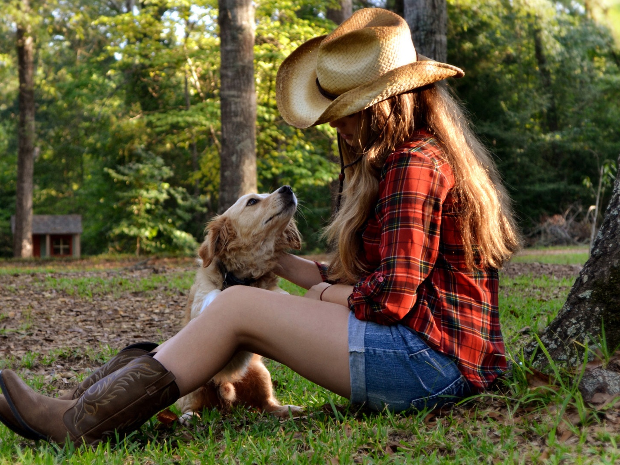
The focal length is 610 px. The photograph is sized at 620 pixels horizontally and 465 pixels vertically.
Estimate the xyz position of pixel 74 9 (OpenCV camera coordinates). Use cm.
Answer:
(-670, -635, 1694)

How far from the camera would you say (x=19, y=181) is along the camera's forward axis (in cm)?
1869

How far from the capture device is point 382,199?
256 centimetres

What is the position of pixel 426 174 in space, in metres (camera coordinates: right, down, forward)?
(0.48, -0.24, 2.52)

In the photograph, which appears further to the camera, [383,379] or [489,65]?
[489,65]

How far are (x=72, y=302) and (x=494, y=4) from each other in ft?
50.1

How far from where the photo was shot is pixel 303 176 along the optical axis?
593 inches

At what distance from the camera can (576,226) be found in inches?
779

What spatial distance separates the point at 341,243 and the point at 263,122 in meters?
12.1

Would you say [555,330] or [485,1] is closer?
[555,330]

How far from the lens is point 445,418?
2714 mm

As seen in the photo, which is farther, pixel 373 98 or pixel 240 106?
pixel 240 106

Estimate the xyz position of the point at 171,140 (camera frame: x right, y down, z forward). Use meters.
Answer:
(-3.61, -2.40, 15.59)

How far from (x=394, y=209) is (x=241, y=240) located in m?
1.45

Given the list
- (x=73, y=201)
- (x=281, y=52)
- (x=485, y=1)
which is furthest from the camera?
(x=73, y=201)

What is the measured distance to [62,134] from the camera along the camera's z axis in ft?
70.4

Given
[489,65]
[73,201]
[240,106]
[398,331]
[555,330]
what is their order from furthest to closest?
[73,201] → [489,65] → [240,106] → [555,330] → [398,331]

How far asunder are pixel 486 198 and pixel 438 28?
4.87 m

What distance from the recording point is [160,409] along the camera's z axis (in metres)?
2.67

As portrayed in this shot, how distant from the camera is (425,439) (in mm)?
2553

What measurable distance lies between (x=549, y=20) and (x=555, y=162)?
24.4 ft

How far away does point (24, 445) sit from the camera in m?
2.79

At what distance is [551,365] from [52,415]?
224cm
